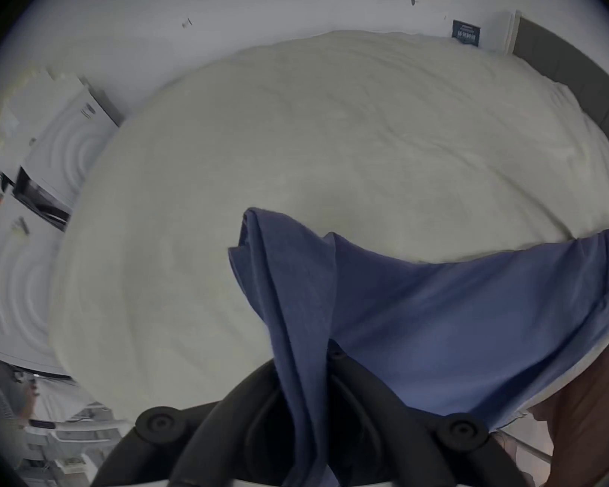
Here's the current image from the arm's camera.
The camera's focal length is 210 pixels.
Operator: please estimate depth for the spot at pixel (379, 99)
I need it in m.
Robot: 0.267 metres
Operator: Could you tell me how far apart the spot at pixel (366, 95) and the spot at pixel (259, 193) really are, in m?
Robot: 0.239 metres
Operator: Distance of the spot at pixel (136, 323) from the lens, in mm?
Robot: 204 millimetres
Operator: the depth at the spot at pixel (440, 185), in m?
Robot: 0.191 metres
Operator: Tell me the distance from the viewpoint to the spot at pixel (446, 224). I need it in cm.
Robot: 17.3 centimetres
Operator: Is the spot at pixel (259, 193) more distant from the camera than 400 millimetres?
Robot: no
